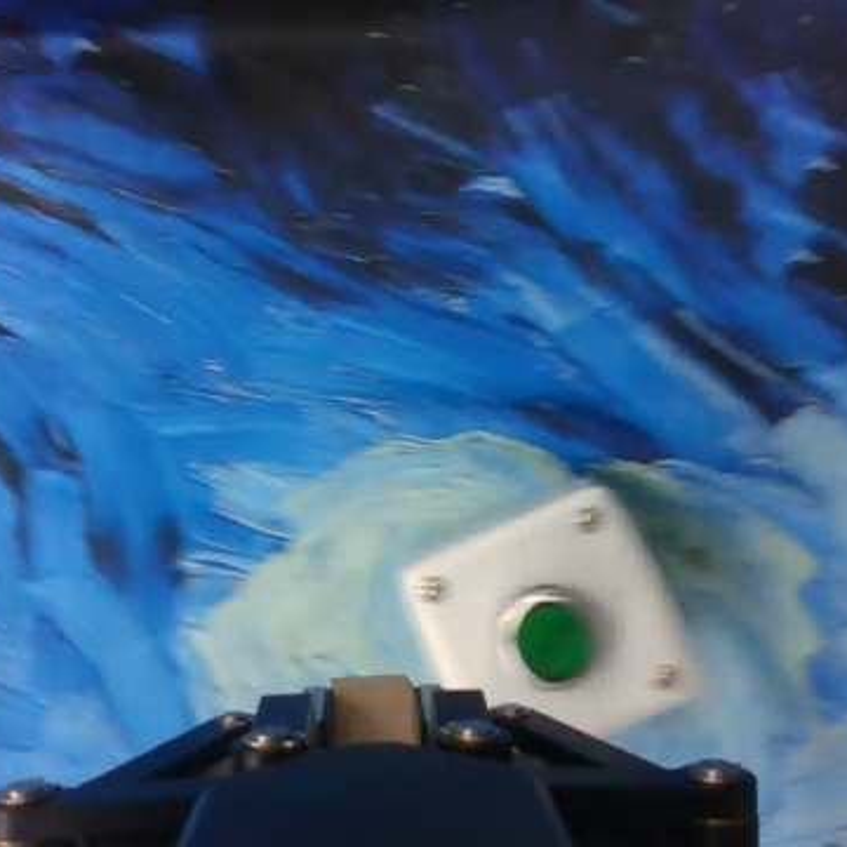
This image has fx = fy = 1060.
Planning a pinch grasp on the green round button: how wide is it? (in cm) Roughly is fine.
2 cm
